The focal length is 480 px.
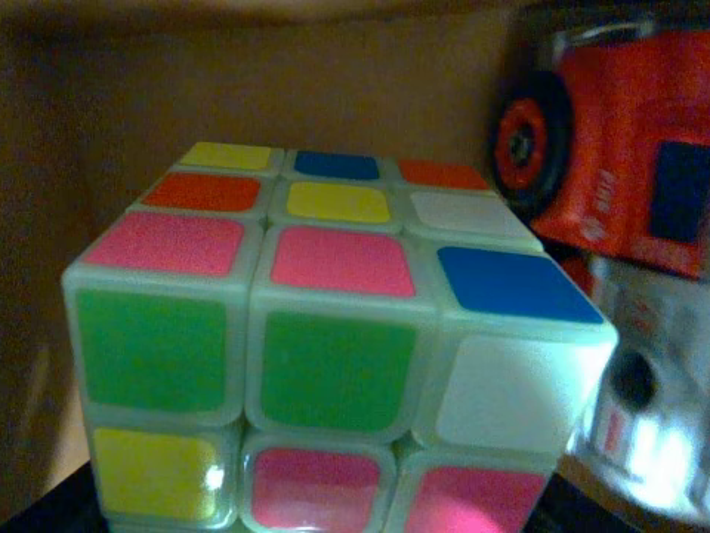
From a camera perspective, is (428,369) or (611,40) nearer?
(428,369)

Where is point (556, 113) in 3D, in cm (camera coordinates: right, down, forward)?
(4.1, -3.1, 10.1)

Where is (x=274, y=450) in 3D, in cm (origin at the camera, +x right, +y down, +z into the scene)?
(-0.9, 2.1, 5.4)

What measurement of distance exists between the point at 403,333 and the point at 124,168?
0.348ft

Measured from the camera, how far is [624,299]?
95mm

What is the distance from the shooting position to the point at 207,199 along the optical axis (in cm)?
6.5

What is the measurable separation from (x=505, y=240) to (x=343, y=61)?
83 millimetres

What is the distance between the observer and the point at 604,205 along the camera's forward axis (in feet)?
0.32

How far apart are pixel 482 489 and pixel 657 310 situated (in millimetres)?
55

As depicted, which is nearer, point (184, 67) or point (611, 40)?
point (611, 40)

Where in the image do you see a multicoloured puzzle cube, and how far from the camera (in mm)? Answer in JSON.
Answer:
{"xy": [330, 356], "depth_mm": 49}

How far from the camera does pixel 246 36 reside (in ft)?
0.39

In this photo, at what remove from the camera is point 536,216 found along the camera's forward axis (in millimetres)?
105

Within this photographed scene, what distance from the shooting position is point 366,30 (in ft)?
0.41

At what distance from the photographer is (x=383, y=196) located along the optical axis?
0.242ft

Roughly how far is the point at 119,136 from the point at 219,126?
0.087 ft

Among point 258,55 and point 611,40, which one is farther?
point 258,55

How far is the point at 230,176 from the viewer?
0.07 m
